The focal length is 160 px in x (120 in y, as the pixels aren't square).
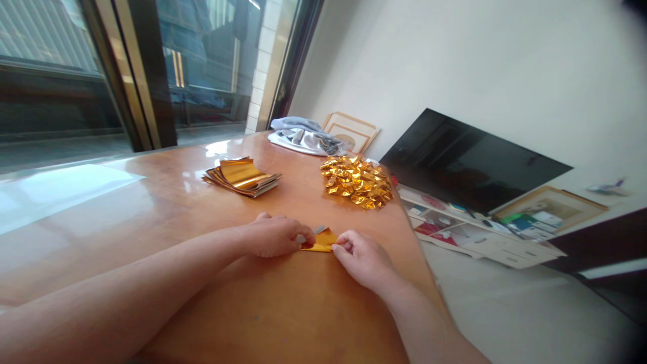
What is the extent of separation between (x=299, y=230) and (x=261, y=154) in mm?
1327

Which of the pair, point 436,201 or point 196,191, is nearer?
point 196,191

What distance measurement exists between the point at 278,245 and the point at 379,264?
160mm

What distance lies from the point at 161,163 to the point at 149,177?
8.3cm

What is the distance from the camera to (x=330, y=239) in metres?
0.353

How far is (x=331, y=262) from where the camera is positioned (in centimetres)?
31.6

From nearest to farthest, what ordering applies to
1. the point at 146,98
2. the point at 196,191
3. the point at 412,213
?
the point at 196,191, the point at 146,98, the point at 412,213

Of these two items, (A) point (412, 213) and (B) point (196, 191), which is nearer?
(B) point (196, 191)

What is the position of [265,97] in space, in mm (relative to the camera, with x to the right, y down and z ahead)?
(-444, -880, 1204)

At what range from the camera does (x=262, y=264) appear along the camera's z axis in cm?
26.4

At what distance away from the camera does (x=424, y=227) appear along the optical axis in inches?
68.61

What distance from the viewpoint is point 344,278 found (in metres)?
0.295

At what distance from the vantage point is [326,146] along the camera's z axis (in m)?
0.903

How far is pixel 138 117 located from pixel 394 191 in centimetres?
104.7

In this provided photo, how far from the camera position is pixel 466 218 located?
1503mm

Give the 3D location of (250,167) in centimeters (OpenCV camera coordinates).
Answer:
(-21.4, -7.2, 46.2)

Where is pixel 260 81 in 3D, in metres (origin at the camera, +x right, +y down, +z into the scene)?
(-0.468, -1.005, 1.167)

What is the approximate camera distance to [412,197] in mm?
1446

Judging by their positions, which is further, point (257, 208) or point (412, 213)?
point (412, 213)

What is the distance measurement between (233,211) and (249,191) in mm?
69

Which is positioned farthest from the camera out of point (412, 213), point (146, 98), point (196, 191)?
point (412, 213)

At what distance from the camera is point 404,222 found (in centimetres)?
52.5

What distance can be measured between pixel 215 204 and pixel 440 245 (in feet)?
6.944
